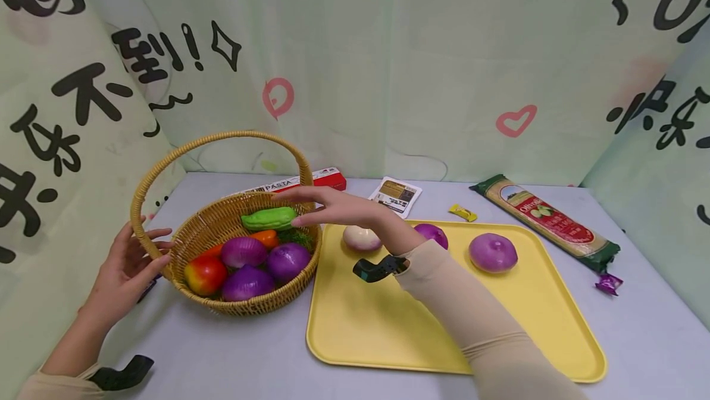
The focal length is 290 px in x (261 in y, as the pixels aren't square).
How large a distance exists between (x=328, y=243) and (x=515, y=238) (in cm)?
36.9

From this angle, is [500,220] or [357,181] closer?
[500,220]

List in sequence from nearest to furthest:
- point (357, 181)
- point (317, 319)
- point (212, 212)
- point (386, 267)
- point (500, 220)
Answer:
point (386, 267) < point (317, 319) < point (212, 212) < point (500, 220) < point (357, 181)

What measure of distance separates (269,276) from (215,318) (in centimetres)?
11.5

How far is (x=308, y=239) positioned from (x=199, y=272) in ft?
0.64

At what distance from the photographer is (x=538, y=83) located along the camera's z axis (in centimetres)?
57.4

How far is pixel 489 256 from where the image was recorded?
1.668 feet

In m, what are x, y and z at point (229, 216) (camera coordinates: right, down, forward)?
(-0.255, 0.037, 0.579)

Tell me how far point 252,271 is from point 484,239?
15.87 inches

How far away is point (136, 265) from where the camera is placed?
0.40m

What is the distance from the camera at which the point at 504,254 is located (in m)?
0.51

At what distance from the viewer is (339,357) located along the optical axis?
41.0cm

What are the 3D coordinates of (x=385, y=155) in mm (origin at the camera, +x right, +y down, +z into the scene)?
(69, -115, 675)

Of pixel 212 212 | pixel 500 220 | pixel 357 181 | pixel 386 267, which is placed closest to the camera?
pixel 386 267

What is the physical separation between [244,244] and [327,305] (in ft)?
0.57

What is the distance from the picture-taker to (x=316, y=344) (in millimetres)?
423

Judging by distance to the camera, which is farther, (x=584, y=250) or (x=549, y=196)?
(x=549, y=196)

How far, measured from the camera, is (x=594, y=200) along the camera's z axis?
0.70m

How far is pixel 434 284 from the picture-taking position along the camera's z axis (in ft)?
1.17

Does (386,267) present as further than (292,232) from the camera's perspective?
No

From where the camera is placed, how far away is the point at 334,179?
67.6 centimetres

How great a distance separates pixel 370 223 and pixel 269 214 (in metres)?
0.24

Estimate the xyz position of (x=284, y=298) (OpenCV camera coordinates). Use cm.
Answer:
(-11.2, 17.4, 45.5)
